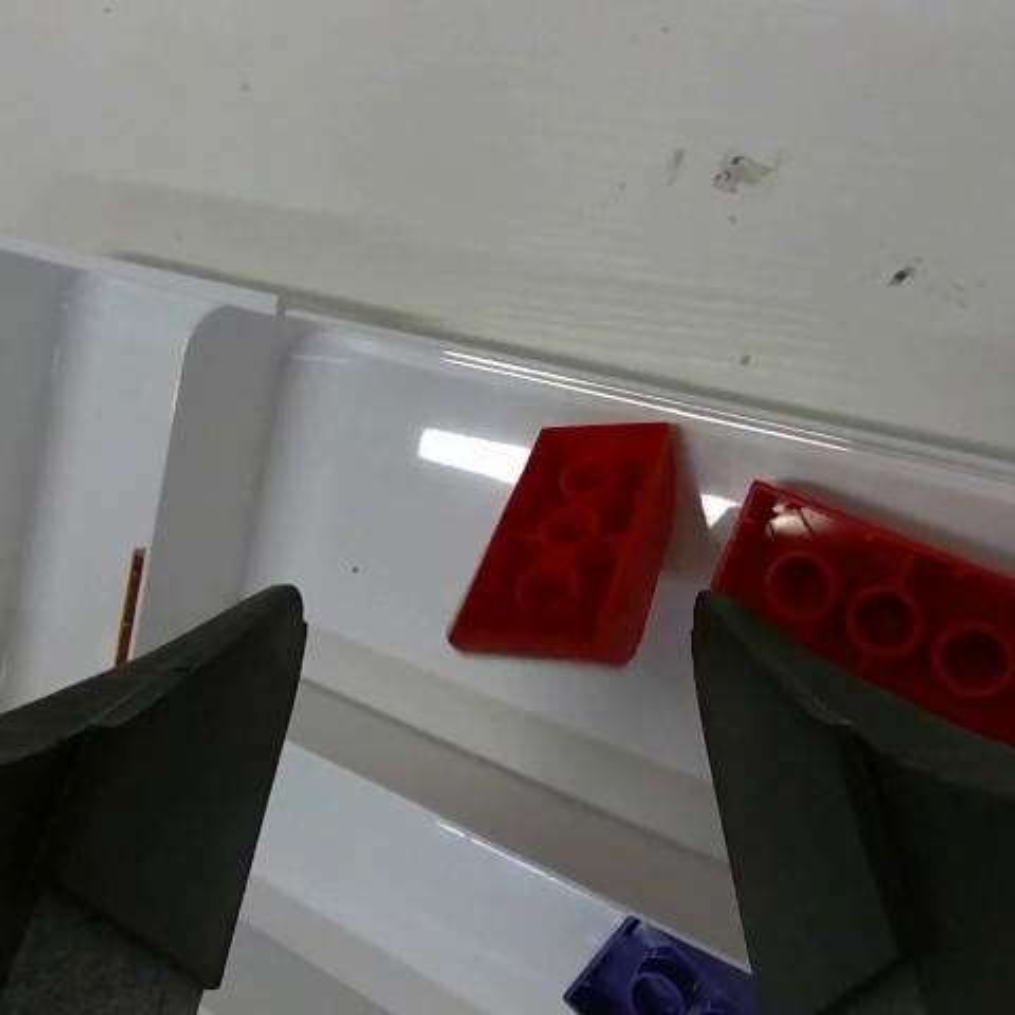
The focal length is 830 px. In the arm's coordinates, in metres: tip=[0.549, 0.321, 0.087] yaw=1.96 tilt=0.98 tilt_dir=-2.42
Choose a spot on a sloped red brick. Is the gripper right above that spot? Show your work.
Sloped red brick: at (574, 544)
Where the gripper would land: (559, 597)
Gap right in the image ~ 0.002 m
Gap up in the image ~ 0.011 m
Image right, in the arm's axes = (cos(yaw), sin(yaw)) = (cos(1.96), sin(1.96)) = (-0.379, 0.925)
Image up, in the arm's axes = (-sin(yaw), cos(yaw)) = (-0.925, -0.379)
Move = gap right * image right + gap up * image up = 0.002 * (-0.379, 0.925) + 0.011 * (-0.925, -0.379) = (-0.011, -0.002) m
Goal = tip + move = (0.549, 0.321) + (-0.011, -0.002) = (0.538, 0.319) m
Length of the move = sqrt((-0.011)**2 + (-0.002)**2) = 0.011 m
Lined up (within 0.02 m)? 0.011 < 0.02, so yes
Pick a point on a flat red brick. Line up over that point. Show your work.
Flat red brick: at (910, 622)
Where the gripper would land: (559, 597)
Gap right in the image ~ 0.067 m
Gap up in the image ~ -0.003 m
Image right, in the arm's axes = (cos(yaw), sin(yaw)) = (cos(1.96), sin(1.96)) = (-0.379, 0.925)
Image up, in the arm's axes = (-sin(yaw), cos(yaw)) = (-0.925, -0.379)
Move = gap right * image right + gap up * image up = 0.067 * (-0.379, 0.925) + (-0.003) * (-0.925, -0.379) = (-0.023, 0.063) m
Goal = tip + move = (0.549, 0.321) + (-0.023, 0.063) = (0.526, 0.384) m
Length of the move = sqrt((-0.023)**2 + 0.063**2) = 0.067 m
Lined up before moving (within 0.02 m)? 0.067 >= 0.02, so no
